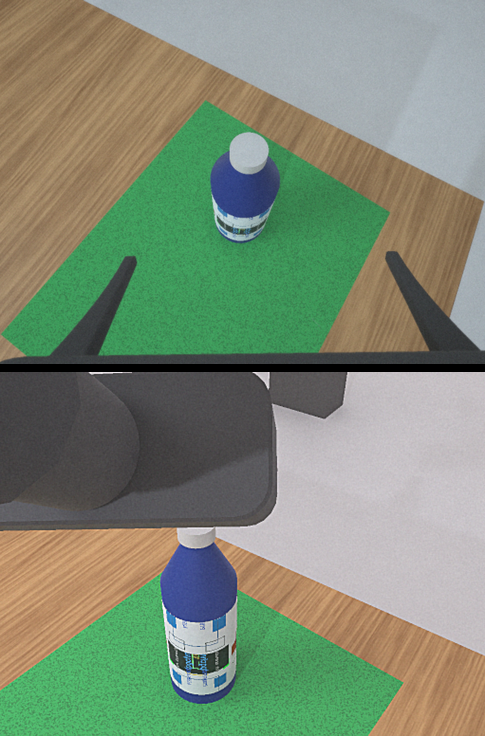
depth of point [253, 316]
The distance from the camera to point [253, 316] is 39.6cm.
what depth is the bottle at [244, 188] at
The bottle at [244, 188] is at a depth of 28.5cm.
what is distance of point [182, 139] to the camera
The distance from the camera to point [182, 139] comes out to 47.8cm.
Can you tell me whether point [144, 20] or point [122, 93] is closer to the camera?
In the depth comparison of point [144, 20] and point [122, 93], the closer one is point [122, 93].
